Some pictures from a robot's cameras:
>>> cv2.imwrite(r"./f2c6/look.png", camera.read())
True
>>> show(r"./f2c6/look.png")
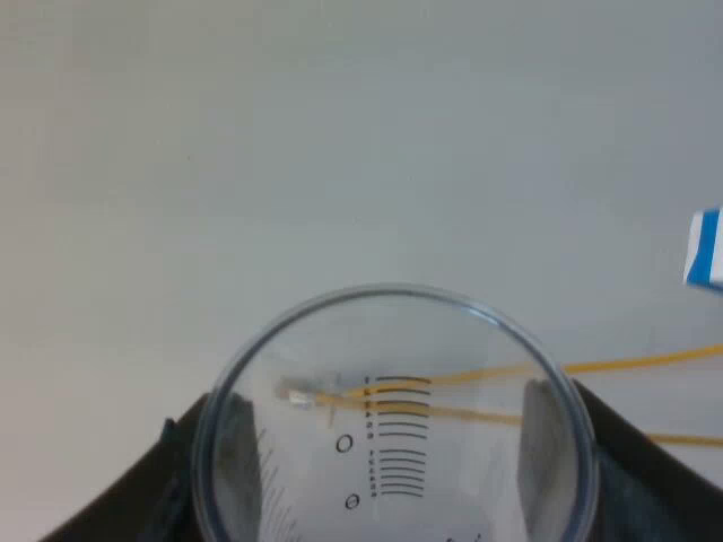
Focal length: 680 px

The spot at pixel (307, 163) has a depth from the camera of 72 cm.
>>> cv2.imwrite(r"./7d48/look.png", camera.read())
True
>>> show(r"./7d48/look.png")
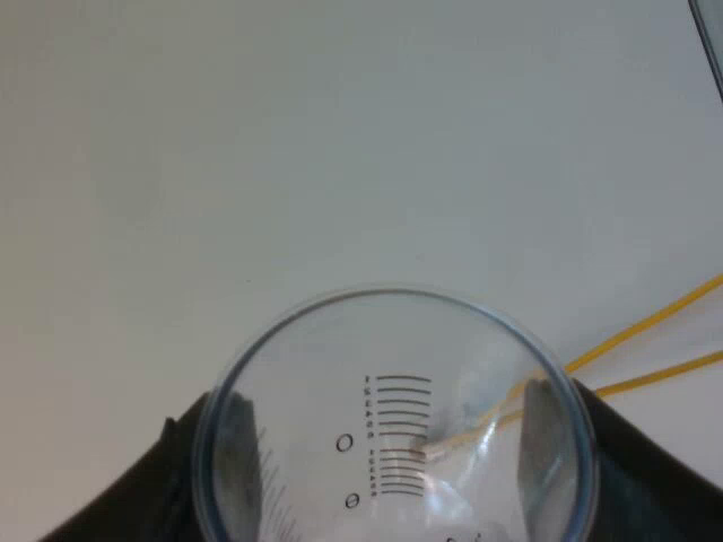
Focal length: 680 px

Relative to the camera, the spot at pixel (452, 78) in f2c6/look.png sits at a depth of 73 cm.
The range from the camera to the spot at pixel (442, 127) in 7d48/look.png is 93 cm.
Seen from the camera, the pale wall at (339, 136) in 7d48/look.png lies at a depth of 91 cm.
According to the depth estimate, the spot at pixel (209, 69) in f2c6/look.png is 73 cm from the camera.
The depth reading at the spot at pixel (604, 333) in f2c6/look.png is 69 cm.
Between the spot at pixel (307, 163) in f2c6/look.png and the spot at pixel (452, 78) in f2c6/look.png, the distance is 18 cm.
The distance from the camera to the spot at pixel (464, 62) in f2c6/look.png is 73 cm.
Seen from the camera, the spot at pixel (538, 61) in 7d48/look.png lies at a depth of 93 cm.
